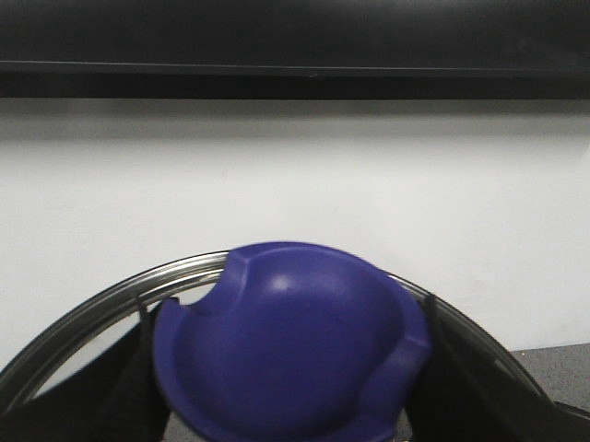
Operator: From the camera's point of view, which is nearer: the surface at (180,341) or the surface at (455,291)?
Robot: The surface at (180,341).
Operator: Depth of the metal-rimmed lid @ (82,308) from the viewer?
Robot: 17.1 centimetres.
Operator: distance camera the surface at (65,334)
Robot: 16.1 centimetres.
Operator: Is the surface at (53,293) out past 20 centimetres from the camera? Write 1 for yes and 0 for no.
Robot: 1
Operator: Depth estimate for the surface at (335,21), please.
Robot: 31.2 centimetres.
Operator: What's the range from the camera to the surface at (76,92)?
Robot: 28.0 centimetres.
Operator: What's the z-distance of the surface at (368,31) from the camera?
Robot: 31.6 centimetres.
